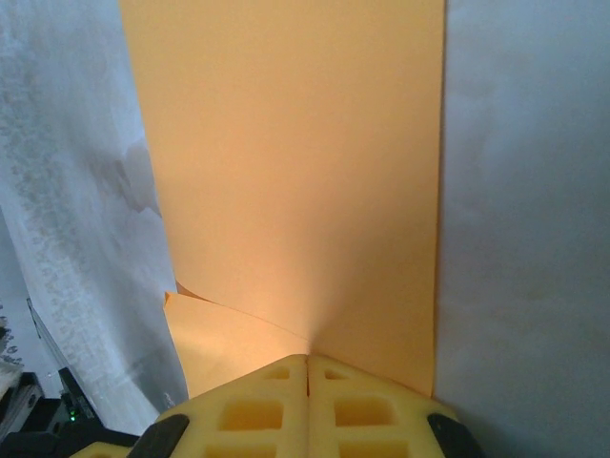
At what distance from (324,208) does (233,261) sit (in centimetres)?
4.1

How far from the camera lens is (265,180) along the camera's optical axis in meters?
0.09

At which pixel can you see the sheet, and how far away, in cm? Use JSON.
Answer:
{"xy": [294, 172], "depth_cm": 7.9}

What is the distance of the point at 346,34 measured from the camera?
61 millimetres

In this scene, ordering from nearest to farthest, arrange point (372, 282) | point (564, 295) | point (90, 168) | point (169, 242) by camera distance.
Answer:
point (564, 295) → point (372, 282) → point (169, 242) → point (90, 168)

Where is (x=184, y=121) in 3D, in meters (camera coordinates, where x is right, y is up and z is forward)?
(-0.034, 0.031, 0.105)

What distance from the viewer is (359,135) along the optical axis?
65 mm

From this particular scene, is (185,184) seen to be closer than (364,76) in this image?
No

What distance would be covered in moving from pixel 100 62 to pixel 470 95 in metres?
0.14

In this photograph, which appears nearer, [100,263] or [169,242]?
[169,242]

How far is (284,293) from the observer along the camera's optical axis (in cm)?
9.3

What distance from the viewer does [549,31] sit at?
0.04 meters

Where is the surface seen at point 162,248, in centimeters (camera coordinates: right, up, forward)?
(-5.4, -0.6, 14.2)

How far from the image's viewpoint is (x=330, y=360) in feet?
0.28

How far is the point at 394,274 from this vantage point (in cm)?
6.8

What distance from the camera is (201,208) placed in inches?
4.40

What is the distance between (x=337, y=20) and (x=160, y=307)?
0.14 m

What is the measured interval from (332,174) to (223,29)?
42 millimetres
